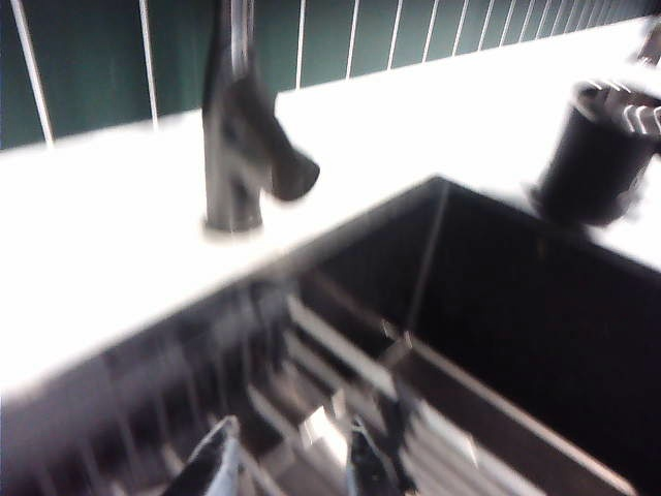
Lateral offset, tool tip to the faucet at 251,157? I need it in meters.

0.047 m to the left, roughly.

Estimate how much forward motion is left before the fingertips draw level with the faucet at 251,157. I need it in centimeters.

It's 21.3 cm.

